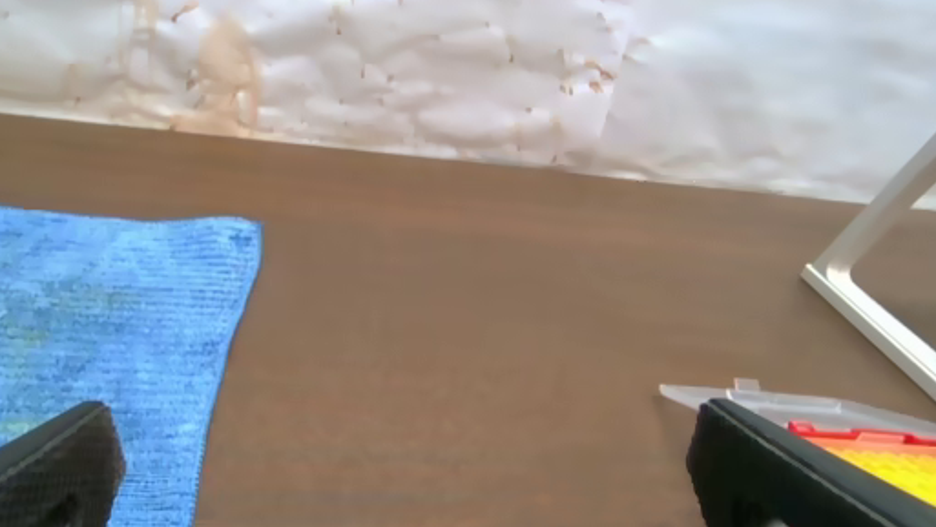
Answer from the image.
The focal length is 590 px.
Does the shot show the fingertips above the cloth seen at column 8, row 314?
no

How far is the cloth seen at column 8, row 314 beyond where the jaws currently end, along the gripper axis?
19.5 cm

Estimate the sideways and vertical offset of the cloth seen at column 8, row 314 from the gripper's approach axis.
left by 23.6 cm and down by 12.8 cm

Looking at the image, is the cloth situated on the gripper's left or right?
left

